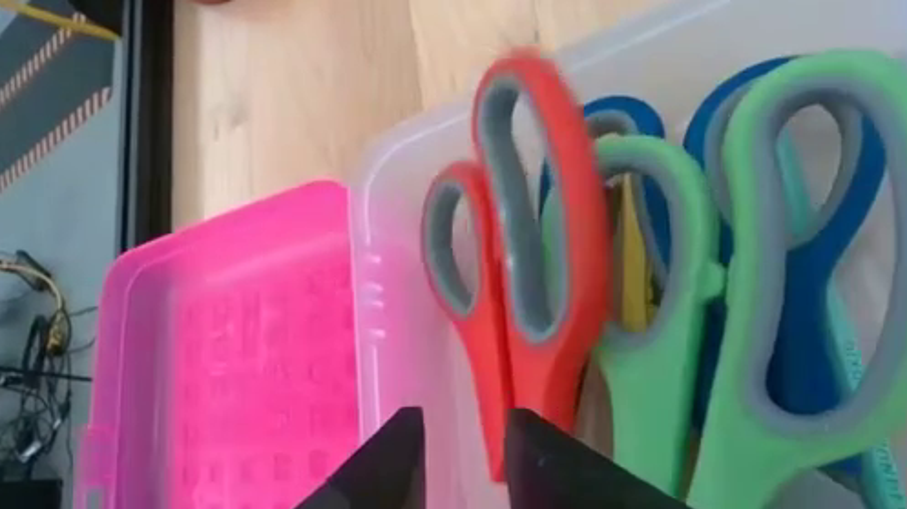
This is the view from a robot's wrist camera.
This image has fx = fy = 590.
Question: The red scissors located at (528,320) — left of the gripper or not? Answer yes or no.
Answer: No

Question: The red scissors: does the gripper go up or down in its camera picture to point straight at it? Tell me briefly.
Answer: Direction: up.

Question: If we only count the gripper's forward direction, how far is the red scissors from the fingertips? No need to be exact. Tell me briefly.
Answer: The red scissors: 3cm.

